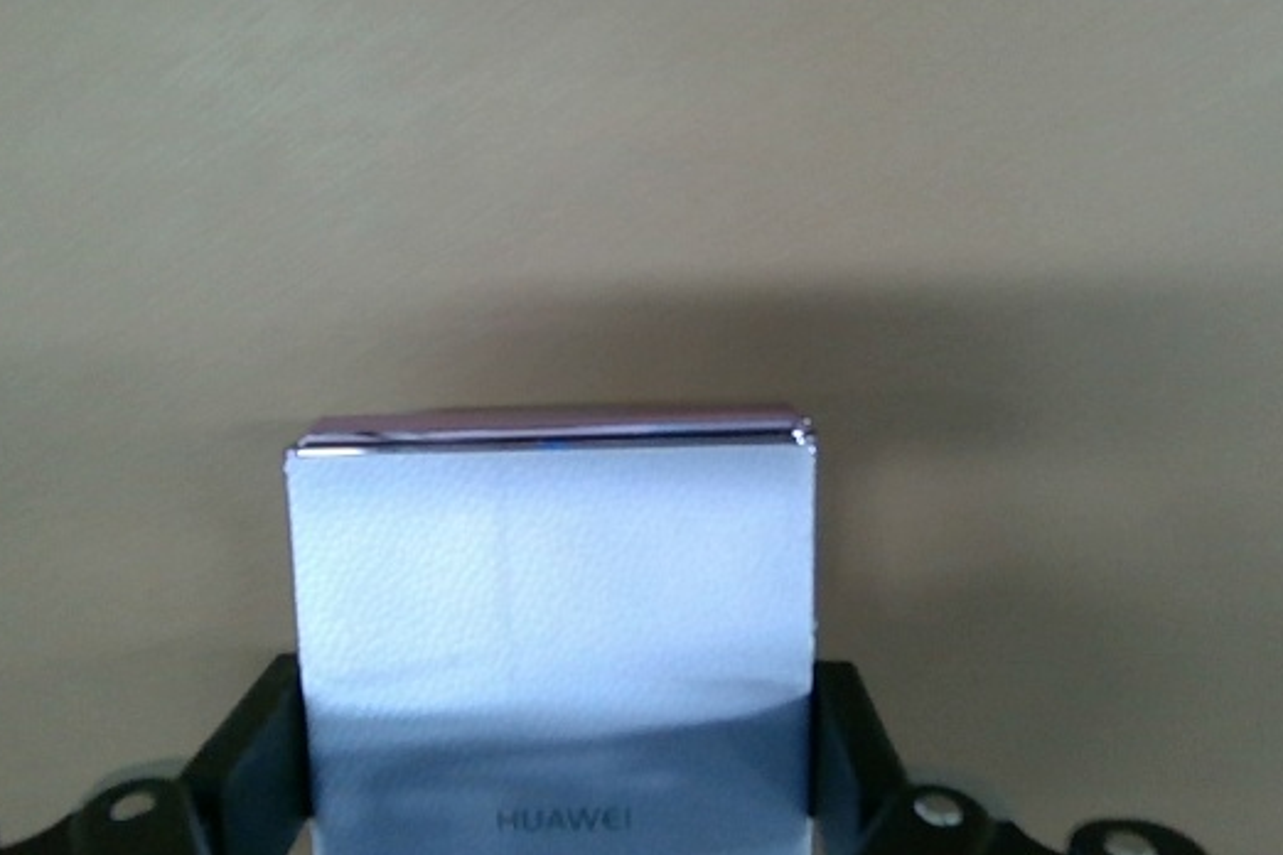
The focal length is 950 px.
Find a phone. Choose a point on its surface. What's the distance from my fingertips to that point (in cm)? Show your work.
Where the fingertips would meet: at (575, 696), depth: about 16.4 cm
Phone: at (559, 622), depth: about 13.2 cm
Ahead = object depth - fingertip depth = 13.2 - 16.4 = -3.2 cm
Right of the fingertips: about 0.0 cm
Down from the fingertips: about -2.2 cm
Straight-line distance = sqrt(ahead^2 + right^2 + down^2) = sqrt((-3.2)^2 + 0.0^2 + (-2.2)^2) = 3.9 cm
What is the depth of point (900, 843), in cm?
10.3
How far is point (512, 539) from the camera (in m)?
0.131
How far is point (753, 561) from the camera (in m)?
0.133
